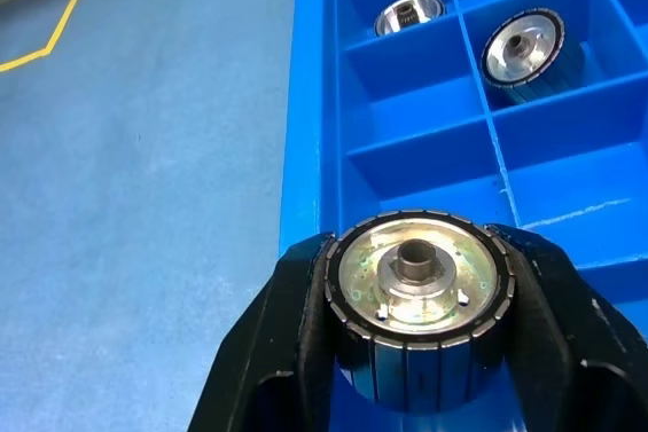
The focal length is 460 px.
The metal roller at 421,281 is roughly 31 mm across.
